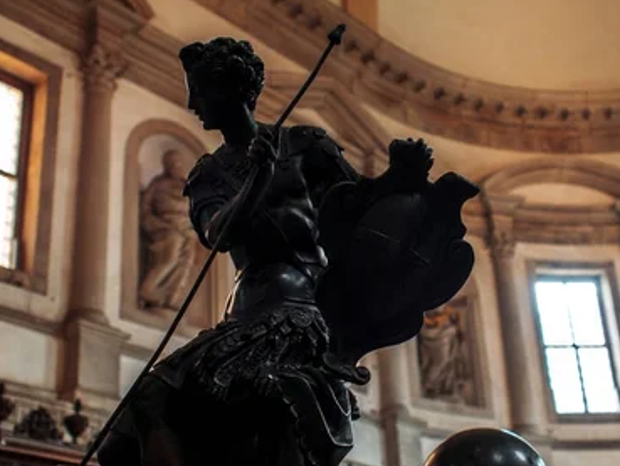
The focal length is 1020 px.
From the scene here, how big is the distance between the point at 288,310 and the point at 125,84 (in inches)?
347

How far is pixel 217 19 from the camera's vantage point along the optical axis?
12597mm

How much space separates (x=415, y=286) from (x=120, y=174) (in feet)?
25.9

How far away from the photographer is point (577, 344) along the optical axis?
1490cm

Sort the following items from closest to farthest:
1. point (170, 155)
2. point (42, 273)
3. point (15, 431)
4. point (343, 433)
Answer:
point (343, 433) → point (15, 431) → point (42, 273) → point (170, 155)

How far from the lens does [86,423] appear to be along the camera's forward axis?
7.59m

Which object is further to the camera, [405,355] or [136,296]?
[405,355]

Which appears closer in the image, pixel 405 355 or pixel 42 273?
pixel 42 273

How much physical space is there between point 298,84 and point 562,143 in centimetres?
498

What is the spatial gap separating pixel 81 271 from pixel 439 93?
23.8 feet

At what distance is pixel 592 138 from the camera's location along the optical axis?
15952mm

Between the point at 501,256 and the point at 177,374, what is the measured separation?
12.5 m

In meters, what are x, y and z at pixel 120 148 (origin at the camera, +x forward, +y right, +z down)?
(10.83, -1.98, -0.88)

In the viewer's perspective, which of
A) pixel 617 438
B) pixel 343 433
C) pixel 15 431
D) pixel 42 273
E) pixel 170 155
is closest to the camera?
pixel 343 433

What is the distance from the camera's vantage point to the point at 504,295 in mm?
14476

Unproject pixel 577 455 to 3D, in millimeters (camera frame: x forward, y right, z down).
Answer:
(13739, 3654, 3037)

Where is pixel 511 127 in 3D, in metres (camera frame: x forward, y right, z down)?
(15.80, 3.15, -1.65)

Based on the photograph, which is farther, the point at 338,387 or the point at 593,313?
the point at 593,313

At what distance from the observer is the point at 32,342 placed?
29.5ft

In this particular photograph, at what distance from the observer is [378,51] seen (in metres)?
14.4

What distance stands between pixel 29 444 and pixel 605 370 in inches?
387

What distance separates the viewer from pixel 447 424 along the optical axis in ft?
42.6

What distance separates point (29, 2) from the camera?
415 inches
